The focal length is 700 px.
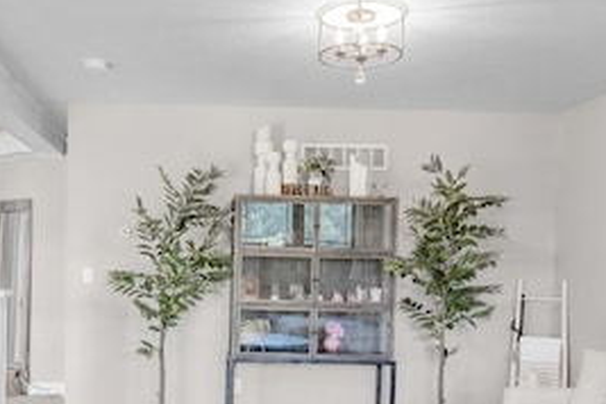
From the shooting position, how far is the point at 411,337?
5440 millimetres

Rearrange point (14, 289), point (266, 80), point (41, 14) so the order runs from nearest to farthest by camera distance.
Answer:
point (41, 14) → point (266, 80) → point (14, 289)

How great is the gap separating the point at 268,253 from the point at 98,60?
1.75 metres

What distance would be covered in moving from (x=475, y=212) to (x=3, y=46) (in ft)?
10.9

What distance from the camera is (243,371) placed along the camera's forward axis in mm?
5210

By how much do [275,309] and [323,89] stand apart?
5.11 feet

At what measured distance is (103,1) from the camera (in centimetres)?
327

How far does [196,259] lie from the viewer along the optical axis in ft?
15.9

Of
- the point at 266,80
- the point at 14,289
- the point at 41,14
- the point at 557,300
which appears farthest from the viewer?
the point at 14,289

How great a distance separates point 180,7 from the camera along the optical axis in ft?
11.0

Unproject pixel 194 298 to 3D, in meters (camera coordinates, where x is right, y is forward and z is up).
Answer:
(-0.79, 4.90, -0.70)

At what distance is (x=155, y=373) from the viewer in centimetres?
510

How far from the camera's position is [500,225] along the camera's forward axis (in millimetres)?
5609

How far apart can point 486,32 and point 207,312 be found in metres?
2.69

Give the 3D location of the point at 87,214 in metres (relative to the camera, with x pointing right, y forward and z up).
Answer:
(-1.65, 5.14, -0.09)

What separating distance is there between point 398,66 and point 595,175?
5.63 feet

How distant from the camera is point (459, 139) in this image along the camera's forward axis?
18.5ft

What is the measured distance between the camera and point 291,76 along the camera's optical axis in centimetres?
454

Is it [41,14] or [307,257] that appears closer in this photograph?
[41,14]

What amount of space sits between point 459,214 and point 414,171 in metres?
0.60

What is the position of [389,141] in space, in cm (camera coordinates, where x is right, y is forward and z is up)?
(62, 555, 43)

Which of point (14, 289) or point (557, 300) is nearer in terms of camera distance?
point (557, 300)
